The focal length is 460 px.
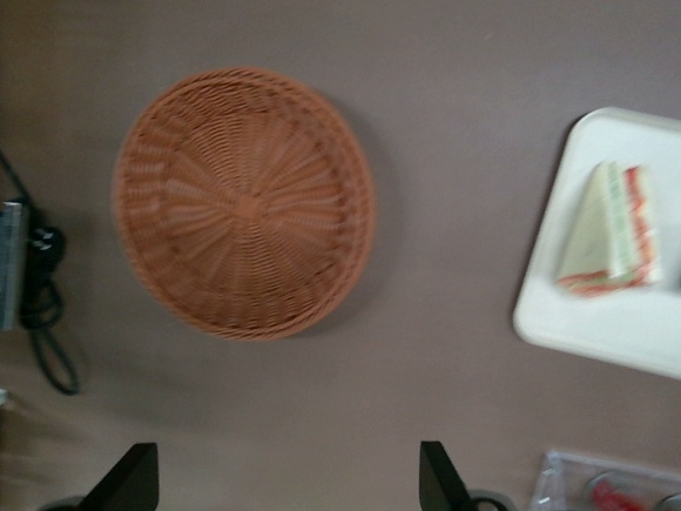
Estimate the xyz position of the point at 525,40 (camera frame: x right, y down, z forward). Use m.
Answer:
(0.194, -0.225, 0.474)

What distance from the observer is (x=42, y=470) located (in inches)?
26.27

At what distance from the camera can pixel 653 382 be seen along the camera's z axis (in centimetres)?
51.9

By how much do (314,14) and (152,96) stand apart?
21.1 centimetres

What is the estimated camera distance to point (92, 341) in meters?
0.61

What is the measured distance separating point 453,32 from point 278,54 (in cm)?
19.1

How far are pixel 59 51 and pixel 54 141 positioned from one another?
0.10m

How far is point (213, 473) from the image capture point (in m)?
0.63

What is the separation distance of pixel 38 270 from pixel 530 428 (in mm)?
642

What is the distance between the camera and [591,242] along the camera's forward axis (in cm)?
46.2

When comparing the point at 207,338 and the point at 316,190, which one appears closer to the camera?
the point at 316,190

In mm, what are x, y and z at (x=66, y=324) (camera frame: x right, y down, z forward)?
(-368, 93, 615)

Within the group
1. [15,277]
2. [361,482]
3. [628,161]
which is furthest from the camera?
[361,482]

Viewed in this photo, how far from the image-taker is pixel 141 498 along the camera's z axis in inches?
5.20

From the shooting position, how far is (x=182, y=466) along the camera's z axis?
24.89 inches

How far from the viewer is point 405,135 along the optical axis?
50.9cm

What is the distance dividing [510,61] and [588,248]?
213mm

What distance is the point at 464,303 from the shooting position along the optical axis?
0.54 m

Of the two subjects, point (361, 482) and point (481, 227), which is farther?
point (361, 482)

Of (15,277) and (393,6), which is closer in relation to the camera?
(393,6)

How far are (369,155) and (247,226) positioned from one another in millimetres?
163

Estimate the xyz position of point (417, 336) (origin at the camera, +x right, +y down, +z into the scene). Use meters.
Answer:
(0.094, 0.099, 0.550)

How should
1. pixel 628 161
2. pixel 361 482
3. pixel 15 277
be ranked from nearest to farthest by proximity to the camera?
pixel 628 161
pixel 15 277
pixel 361 482
